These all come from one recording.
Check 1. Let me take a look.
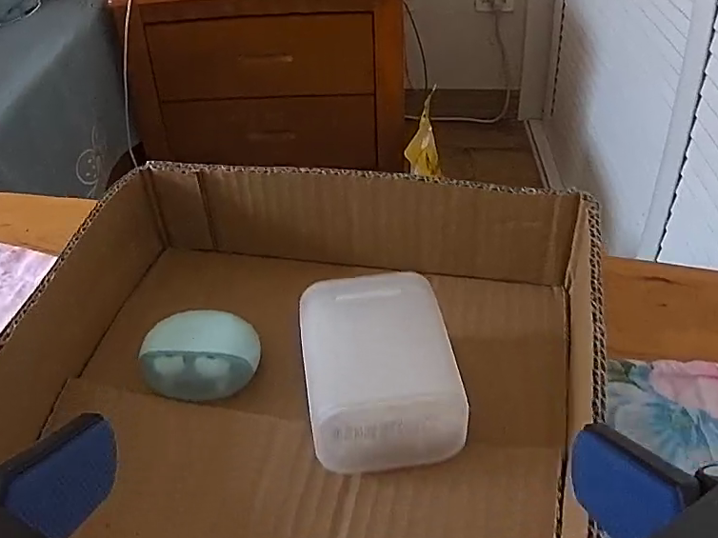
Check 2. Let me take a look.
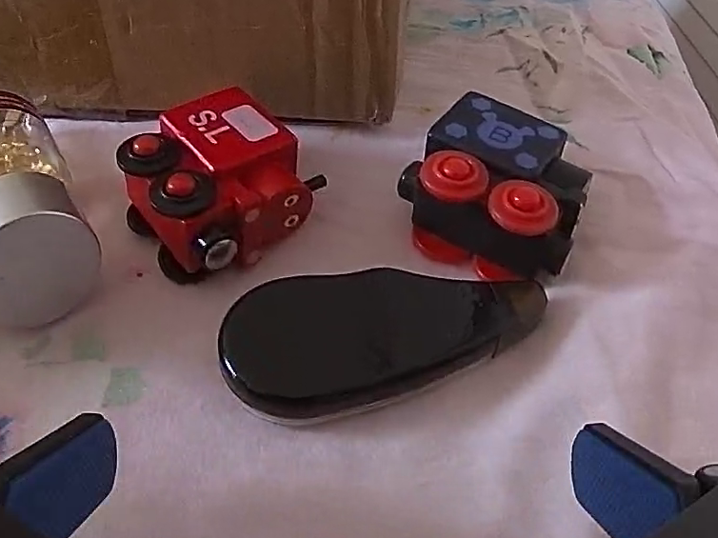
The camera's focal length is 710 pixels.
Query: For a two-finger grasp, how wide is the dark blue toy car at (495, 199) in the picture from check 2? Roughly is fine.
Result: 0.05 m
